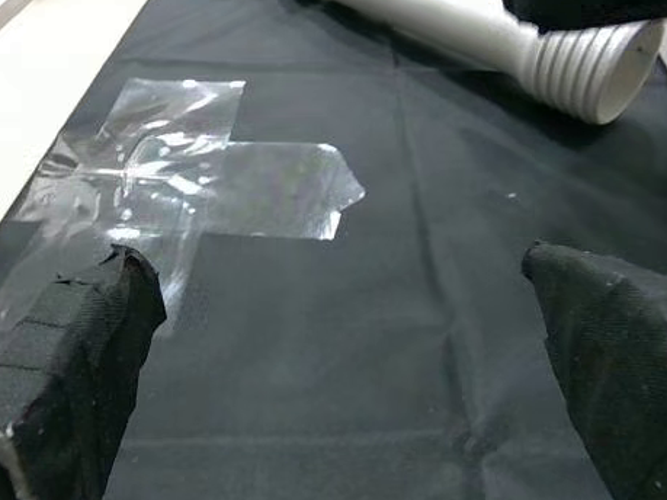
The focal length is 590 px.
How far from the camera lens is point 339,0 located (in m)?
0.413

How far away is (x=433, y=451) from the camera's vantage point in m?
0.189

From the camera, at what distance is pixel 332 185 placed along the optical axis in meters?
0.284

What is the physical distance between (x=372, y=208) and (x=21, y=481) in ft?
0.717

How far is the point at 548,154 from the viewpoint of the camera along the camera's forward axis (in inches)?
11.76

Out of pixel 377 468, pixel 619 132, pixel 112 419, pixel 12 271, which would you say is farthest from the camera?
pixel 619 132

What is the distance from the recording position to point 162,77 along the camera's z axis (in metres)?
0.365

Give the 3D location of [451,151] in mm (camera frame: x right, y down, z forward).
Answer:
(60, -50, 300)

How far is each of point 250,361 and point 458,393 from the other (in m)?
0.072

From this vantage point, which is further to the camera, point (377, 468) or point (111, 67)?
point (111, 67)

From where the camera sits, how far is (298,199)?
27.6cm

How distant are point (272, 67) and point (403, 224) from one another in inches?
6.69

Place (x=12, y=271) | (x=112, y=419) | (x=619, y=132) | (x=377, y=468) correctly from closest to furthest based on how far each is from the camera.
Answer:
(x=112, y=419), (x=377, y=468), (x=12, y=271), (x=619, y=132)

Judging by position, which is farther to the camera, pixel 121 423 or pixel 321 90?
pixel 321 90

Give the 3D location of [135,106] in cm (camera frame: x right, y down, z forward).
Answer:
(-11.7, -8.4, 33.8)

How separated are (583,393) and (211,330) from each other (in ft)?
0.511

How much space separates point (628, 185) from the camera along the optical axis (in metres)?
0.284

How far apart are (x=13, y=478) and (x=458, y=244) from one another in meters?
0.213

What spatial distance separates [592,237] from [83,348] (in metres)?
0.237

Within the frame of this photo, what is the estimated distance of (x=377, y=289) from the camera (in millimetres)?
236

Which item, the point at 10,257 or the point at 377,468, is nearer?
the point at 377,468

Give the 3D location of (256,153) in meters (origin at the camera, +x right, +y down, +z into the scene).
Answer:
(-0.041, -0.051, 0.306)

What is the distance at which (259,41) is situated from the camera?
0.403 meters
